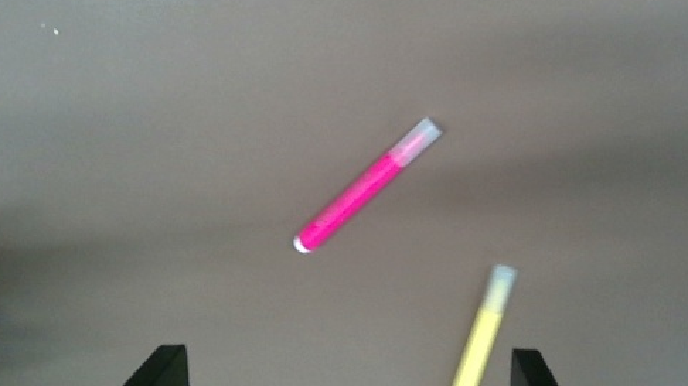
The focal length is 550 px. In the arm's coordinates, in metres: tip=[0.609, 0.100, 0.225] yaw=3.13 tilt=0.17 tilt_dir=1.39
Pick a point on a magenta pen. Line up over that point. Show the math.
Magenta pen: at (392, 163)
Going straight down, the gripper lands at: (381, 156)
Error right in the image ≈ 0.008 m
Error up in the image ≈ -0.004 m
Image right, in the arm's axes = (cos(yaw), sin(yaw)) = (cos(3.13), sin(3.13)) = (-1.000, 0.012)
Image up, in the arm's axes = (-sin(yaw), cos(yaw)) = (-0.012, -1.000)
Move = error right · image right + error up · image up = 0.008 · (-1.000, 0.012) + (-0.004) · (-0.012, -1.000) = (-0.008, 0.004) m
New position = tip + move = (0.609, 0.100) + (-0.008, 0.004) = (0.601, 0.104) m
Distance to move = √((-0.008)² + 0.004²) = 0.009 m
Lined up before moving (within 0.02 m)? 0.009 < 0.02, so yes
